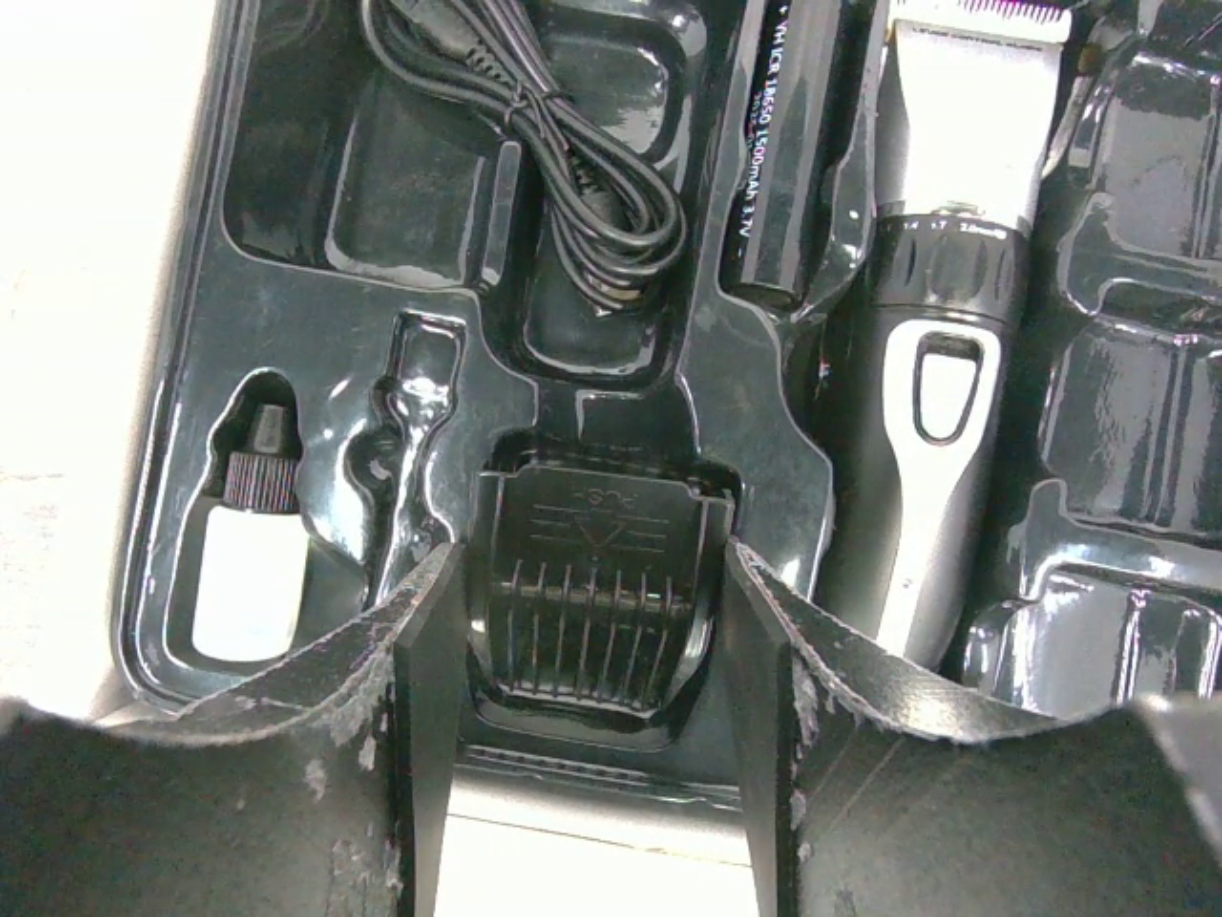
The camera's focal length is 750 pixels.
**Tell me the width of the small white bottle in the real world. In inches, please. Return JSON.**
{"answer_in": 0.8}

**Guess the length of the small white bottle. In inches, please. Return JSON.**
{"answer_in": 2.1}

